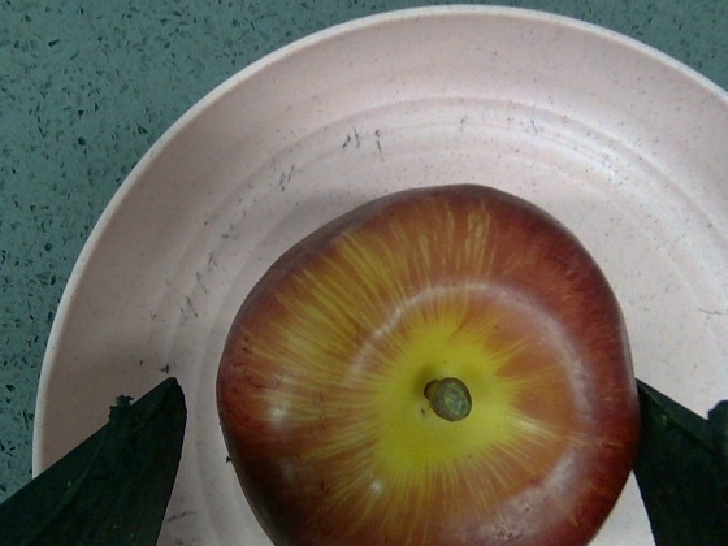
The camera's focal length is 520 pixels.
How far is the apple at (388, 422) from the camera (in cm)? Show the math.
Actual size ≈ 6.9 cm
Opposite edges: (246, 494), (619, 308)
Apparent size = √((619 − 246)² + (494 − 308)²) = 417 px
Depth = focal length × actual size ÷ apparent size = 520 × 6.9 ÷ 417 = 8.6 cm
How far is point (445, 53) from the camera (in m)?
0.15
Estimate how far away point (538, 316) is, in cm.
8.2
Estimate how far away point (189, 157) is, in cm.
13.3
